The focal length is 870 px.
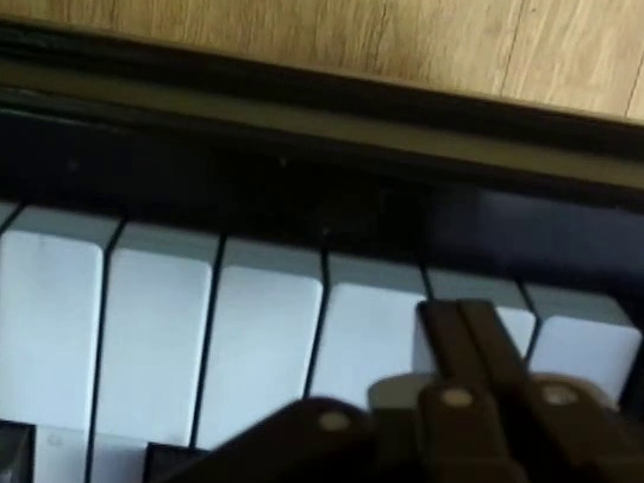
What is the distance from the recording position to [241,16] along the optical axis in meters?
0.891

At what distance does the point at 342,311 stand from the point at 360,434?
7.1cm

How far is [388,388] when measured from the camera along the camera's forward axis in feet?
0.480

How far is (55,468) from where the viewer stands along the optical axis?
0.660ft

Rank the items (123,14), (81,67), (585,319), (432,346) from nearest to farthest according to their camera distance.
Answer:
1. (432,346)
2. (585,319)
3. (81,67)
4. (123,14)

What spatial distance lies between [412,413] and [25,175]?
108 mm

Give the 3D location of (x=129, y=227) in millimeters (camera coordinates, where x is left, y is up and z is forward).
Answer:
(43, 3, 193)

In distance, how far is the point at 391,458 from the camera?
122 millimetres

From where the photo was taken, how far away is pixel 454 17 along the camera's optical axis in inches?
34.97

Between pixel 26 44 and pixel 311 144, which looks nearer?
pixel 311 144

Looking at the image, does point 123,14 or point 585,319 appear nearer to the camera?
point 585,319

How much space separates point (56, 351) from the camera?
18.9 cm

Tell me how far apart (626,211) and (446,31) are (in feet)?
2.383

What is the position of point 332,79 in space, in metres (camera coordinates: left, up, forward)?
(-0.003, 0.044, 0.239)

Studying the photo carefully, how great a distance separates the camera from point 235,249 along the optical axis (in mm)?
193

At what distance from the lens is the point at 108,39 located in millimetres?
234

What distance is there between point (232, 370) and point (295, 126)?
5.9 centimetres

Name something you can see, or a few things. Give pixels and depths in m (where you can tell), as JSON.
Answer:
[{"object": "second-last white key", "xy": [517, 320]}, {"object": "third-last white key", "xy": [371, 326], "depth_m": 0.189}]
